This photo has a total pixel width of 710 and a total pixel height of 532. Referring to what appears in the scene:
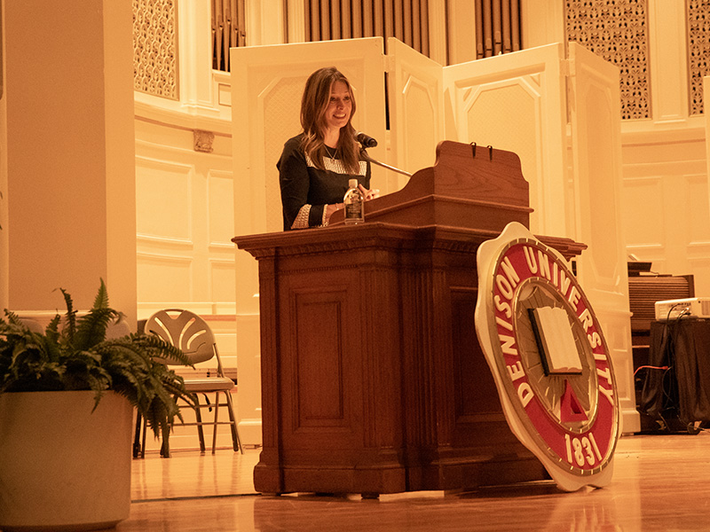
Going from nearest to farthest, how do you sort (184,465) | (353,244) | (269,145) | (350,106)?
(353,244)
(350,106)
(184,465)
(269,145)

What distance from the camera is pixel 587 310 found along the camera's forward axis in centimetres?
338

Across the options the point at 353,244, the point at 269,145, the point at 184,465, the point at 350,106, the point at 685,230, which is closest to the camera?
the point at 353,244

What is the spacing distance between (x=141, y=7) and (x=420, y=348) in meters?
5.97

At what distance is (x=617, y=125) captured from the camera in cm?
713

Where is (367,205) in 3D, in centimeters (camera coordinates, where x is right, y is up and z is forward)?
(4, 18, 336)

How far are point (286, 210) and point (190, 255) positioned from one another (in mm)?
5069

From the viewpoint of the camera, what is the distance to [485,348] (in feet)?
9.49

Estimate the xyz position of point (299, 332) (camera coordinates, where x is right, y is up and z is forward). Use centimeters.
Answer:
(-15, -19, 311)

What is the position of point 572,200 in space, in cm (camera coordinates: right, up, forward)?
(129, 39, 663)

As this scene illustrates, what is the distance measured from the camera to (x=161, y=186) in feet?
27.5

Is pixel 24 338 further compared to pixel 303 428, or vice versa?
pixel 303 428

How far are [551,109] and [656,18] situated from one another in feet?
10.4

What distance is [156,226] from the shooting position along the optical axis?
327 inches

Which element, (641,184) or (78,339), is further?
(641,184)

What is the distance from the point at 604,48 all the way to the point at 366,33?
2000 mm

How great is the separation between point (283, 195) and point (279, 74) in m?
2.81

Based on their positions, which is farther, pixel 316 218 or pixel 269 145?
pixel 269 145

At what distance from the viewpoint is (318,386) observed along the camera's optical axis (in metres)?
3.06

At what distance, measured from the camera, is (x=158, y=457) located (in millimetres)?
5370

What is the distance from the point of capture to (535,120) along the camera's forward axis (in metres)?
6.64

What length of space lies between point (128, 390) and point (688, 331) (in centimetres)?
447

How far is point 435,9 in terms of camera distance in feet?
30.7
